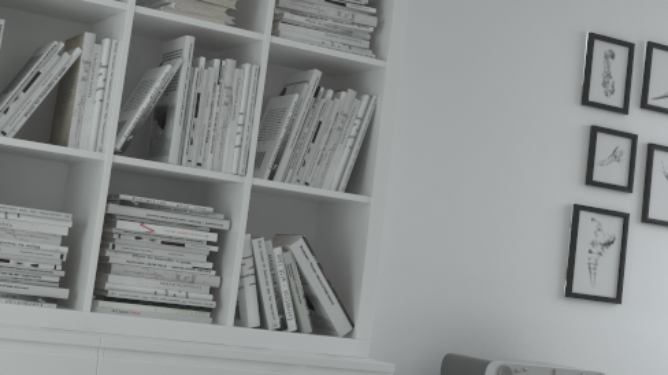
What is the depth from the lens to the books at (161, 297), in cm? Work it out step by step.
Opposite edges: (93, 290), (215, 301)
Physical size across the view ≈ 31.3 cm
Size in the image = √((215 − 93)² + (301 − 290)²) = 122 px
Focal length ≈ 1210 px
Distance = focal length × physical size ÷ size in the image = 1210 × 31.3 ÷ 122 = 310.4 cm
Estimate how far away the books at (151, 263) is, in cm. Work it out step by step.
Opposite edges: (103, 257), (213, 268)
Physical size across the view ≈ 28.5 cm
Size in the image = √((213 − 103)² + (268 − 257)²) = 111 px
Distance = focal length × physical size ÷ size in the image = 1210 × 28.5 ÷ 111 = 310.7 cm
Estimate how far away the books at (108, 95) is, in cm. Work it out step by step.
Opposite edges: (113, 38), (104, 150)
Physical size across the view ≈ 28.4 cm
Size in the image = √((113 − 104)² + (150 − 38)²) = 112 px
Distance = focal length × physical size ÷ size in the image = 1210 × 28.4 ÷ 112 = 306.8 cm
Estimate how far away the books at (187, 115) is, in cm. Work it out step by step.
Opposite edges: (195, 66), (183, 165)
Physical size across the view ≈ 25.9 cm
Size in the image = √((195 − 183)² + (165 − 66)²) = 100 px
Distance = focal length × physical size ÷ size in the image = 1210 × 25.9 ÷ 100 = 313.4 cm
